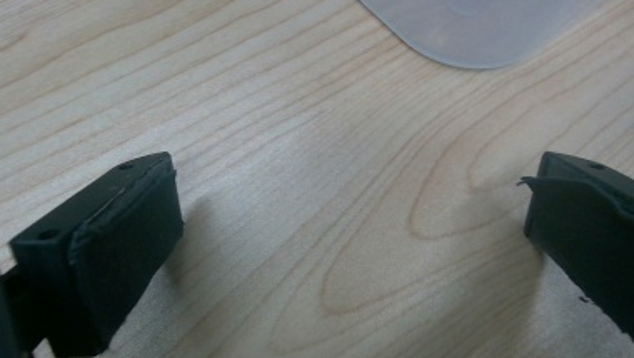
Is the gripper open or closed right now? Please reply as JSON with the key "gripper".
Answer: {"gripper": "open"}
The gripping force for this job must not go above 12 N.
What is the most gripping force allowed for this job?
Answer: 12 N
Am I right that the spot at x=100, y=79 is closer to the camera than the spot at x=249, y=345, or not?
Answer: no
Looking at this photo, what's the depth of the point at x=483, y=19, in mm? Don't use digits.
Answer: one hundred twenty-two millimetres
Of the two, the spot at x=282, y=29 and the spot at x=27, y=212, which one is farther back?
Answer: the spot at x=282, y=29
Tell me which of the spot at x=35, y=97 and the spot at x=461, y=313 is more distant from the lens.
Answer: the spot at x=35, y=97
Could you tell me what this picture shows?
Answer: Two dark gripper fingers are held over a pale wood-grain surface, with part of a translucent, rounded object at the top edge.
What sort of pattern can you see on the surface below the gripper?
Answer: It has a wood-grain pattern of curving, darker lines.
